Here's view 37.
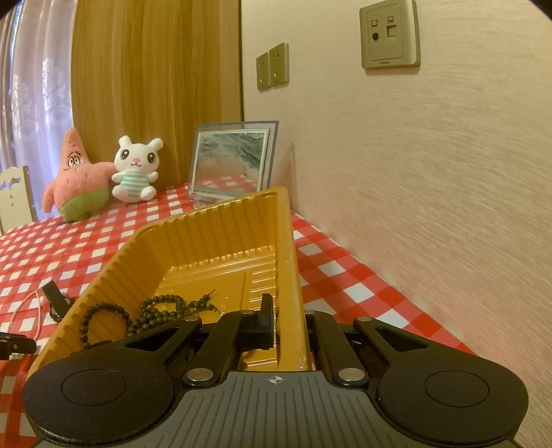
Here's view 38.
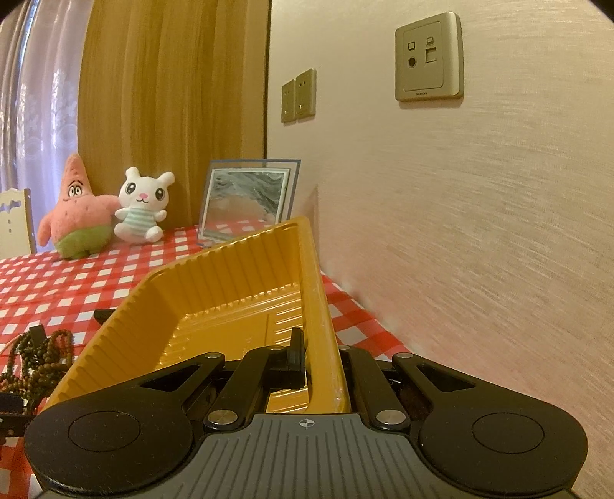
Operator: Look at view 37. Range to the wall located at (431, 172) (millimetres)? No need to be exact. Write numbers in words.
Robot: two hundred six millimetres
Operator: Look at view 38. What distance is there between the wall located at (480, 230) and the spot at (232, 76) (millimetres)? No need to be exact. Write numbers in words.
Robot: six hundred seventy-one millimetres
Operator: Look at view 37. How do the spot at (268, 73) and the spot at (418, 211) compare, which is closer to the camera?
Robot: the spot at (418, 211)
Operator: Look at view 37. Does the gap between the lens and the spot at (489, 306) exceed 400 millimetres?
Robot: no
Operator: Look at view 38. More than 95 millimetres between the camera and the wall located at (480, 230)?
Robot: yes
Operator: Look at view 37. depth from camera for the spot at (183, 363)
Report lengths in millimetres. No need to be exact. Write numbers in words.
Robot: sixty-nine millimetres
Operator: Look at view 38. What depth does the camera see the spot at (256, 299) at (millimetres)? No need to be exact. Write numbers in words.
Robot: two hundred ninety-six millimetres
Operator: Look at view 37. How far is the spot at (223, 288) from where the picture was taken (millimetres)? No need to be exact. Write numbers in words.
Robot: two hundred thirty-nine millimetres
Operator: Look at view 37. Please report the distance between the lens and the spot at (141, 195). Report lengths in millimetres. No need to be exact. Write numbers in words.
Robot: five hundred sixty-two millimetres
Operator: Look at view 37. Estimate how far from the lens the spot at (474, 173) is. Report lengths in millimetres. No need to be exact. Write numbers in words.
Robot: one hundred sixty-one millimetres
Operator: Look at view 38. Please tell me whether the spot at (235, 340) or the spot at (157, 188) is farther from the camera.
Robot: the spot at (157, 188)
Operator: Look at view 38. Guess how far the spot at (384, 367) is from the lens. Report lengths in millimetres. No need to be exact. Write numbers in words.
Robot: eighty-seven millimetres
